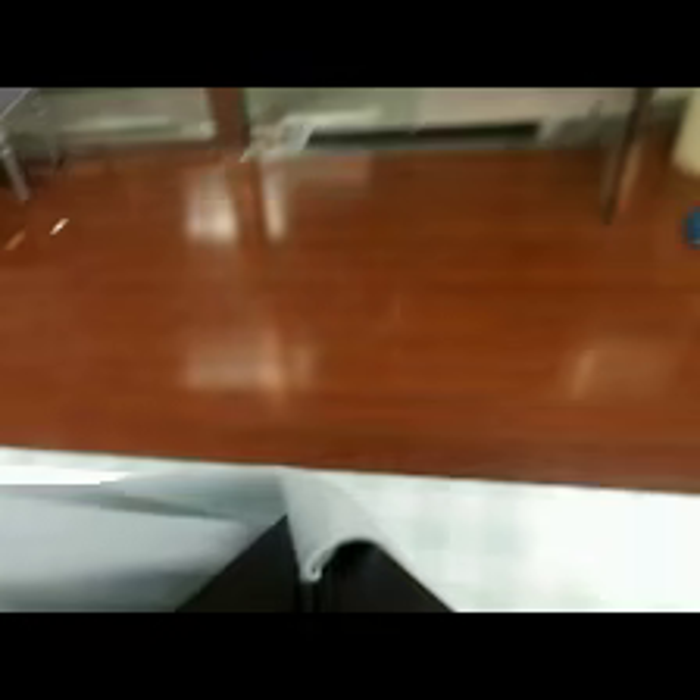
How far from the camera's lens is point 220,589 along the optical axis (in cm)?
14.0

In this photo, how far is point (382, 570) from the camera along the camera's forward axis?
0.15 meters
